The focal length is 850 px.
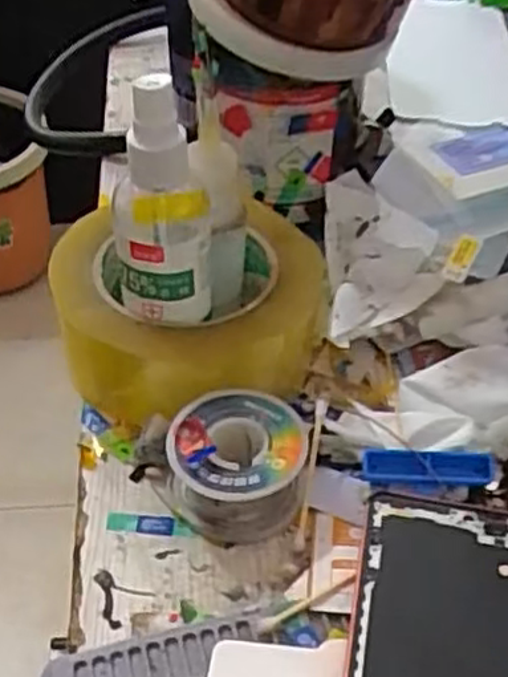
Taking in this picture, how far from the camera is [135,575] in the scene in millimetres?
319

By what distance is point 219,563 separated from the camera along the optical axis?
32.4 cm

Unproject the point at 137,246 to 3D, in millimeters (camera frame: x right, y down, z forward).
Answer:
(-46, -36, 336)

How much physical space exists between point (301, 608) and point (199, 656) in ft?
0.134

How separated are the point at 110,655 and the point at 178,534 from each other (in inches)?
2.32

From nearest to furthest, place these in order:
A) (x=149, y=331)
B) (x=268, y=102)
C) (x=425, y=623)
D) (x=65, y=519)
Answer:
(x=425, y=623) → (x=149, y=331) → (x=268, y=102) → (x=65, y=519)

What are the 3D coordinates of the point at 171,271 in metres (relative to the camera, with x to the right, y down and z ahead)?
(-0.033, -0.026, 0.341)

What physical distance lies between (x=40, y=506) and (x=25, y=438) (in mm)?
121

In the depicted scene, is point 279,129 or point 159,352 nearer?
point 159,352

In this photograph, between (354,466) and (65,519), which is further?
(65,519)

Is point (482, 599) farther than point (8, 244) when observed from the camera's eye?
No

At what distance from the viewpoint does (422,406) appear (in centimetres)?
36.9

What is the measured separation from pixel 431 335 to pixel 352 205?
0.255 feet

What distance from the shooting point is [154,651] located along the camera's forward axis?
0.290 m

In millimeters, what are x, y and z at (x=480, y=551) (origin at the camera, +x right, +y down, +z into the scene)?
(83, 78, 310)

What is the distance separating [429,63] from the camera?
2.212 ft

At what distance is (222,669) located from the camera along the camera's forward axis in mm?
275

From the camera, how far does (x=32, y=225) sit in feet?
5.068

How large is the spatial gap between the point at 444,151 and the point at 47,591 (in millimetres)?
968

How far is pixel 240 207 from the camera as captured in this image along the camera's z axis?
37.9 cm

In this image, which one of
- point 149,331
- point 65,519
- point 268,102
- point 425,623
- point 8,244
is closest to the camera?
point 425,623

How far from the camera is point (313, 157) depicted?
1.402 ft

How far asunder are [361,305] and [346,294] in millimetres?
11
